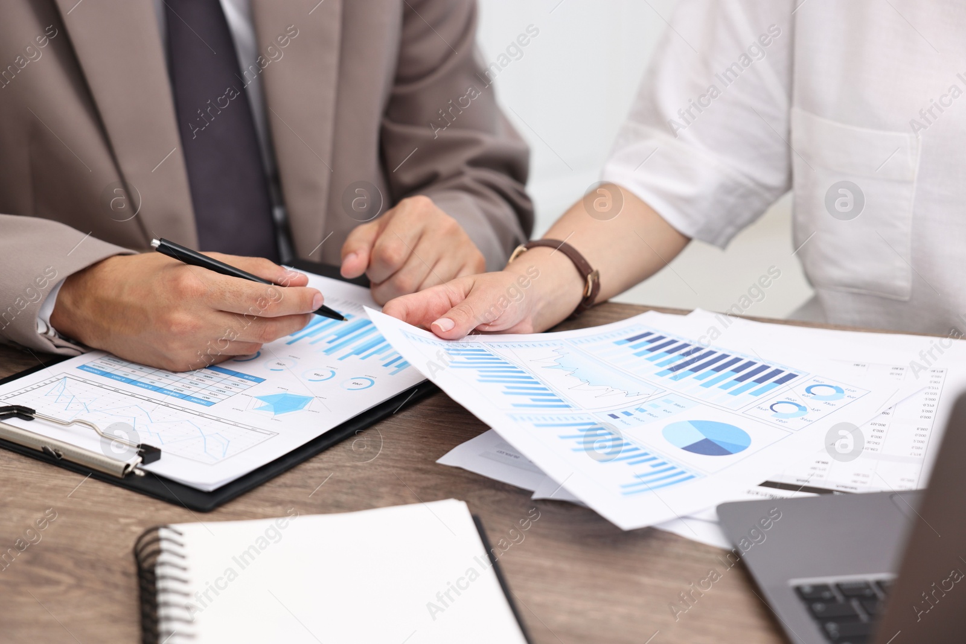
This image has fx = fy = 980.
Of the wristwatch and the paper with bar chart seen at <643, 411>, which sits deeper in the scene? Reply in plain English. Of the wristwatch and the paper with bar chart seen at <643, 411>, the camera is farther from the wristwatch.
Next, the distance between the paper with bar chart seen at <643, 411> and the black pen seen at <222, 268>. Reply in plain English. Measured in 3D, the distance from the paper with bar chart seen at <643, 411> to the black pen seen at <222, 268> is 27.9 cm.
how far away is the black pen seen at <222, 268> from the camera in this shot
Reply in plain English. Relative to the camera, the black pen seen at <222, 268> sits at a depth of 62.1 cm.
So how far away from us is the point at <834, 128> in this picture? Reply in plain English. In this image, the depth of the point at <834, 128> is roughly 80.1 cm.
In the actual world, the point at <14, 42> is how far from the wristwatch seen at <578, 264>? Reply in plain English. The real-world distance between the point at <14, 42> and the wristwatch seen at <578, 264> is approximately 48.8 cm.
the camera and the point at <376, 538> more than 20 cm apart? Yes.
